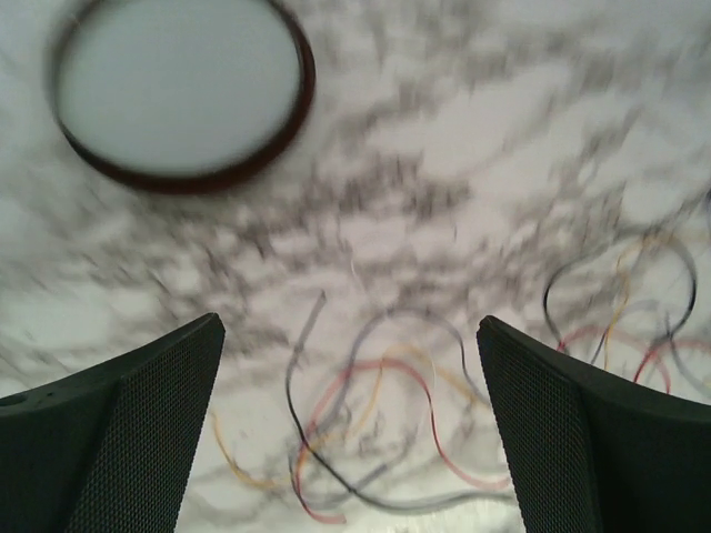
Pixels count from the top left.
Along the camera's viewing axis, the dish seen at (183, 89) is 345 mm out.
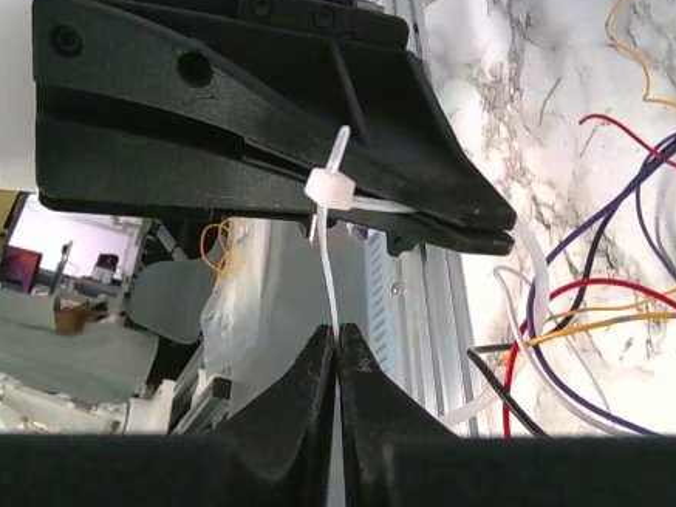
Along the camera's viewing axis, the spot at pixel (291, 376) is 106 mm out.
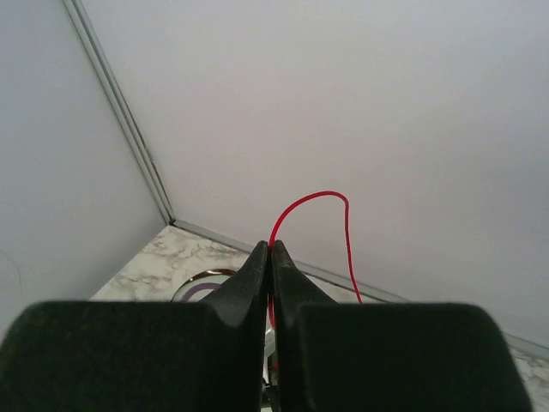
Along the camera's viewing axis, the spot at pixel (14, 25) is 678 mm out.
